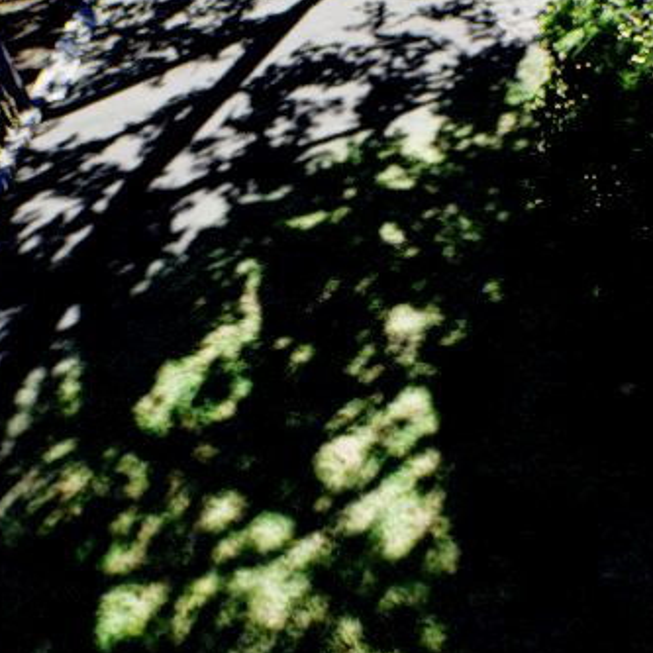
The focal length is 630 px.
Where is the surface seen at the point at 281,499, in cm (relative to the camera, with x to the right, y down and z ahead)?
(-33, 125, 471)

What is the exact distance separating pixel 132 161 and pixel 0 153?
190 centimetres

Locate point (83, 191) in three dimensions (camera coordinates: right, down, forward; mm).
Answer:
(-3187, -1807, 8255)

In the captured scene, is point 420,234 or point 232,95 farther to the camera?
point 232,95

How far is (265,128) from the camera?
8.70 m

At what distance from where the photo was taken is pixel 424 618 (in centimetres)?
399

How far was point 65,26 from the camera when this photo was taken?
42.2 feet

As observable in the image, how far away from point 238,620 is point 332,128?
6287mm

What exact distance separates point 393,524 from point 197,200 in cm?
482

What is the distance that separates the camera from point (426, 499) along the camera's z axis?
14.8 feet

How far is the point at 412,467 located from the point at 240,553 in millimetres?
1364

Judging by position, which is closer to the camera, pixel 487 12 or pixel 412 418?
pixel 412 418

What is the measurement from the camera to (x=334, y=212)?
7067 millimetres

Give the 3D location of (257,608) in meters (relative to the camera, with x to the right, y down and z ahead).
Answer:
(-0.44, 1.81, 4.20)

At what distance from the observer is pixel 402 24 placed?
1058 centimetres

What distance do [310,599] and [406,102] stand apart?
6716mm

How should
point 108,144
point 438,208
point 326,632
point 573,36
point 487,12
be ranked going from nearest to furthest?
point 326,632 < point 573,36 < point 438,208 < point 108,144 < point 487,12

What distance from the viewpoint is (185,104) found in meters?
9.63

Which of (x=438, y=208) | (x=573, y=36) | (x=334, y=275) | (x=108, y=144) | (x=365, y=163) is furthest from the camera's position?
(x=108, y=144)

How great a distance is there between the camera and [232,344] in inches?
232

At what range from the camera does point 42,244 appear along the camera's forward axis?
7.54 meters

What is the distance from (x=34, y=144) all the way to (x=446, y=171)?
628cm

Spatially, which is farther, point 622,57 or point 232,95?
point 232,95
